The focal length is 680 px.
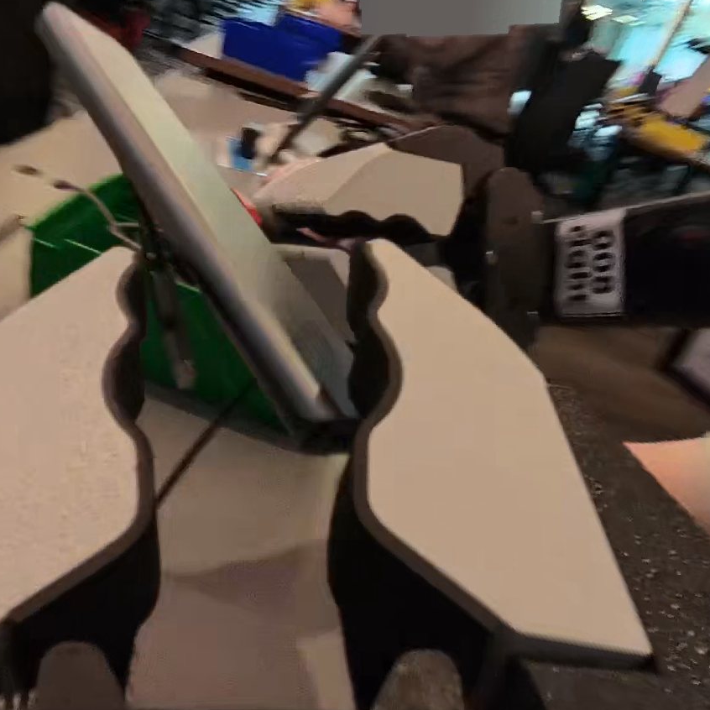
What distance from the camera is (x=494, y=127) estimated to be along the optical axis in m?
2.17

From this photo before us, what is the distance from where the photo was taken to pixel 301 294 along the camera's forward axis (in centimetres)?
14.9

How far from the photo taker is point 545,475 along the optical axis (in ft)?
0.28

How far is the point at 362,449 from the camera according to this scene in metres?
0.08

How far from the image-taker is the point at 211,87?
70.55 inches

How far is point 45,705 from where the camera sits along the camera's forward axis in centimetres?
5.5

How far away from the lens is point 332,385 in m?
0.13

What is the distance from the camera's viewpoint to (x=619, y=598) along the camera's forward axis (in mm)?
73
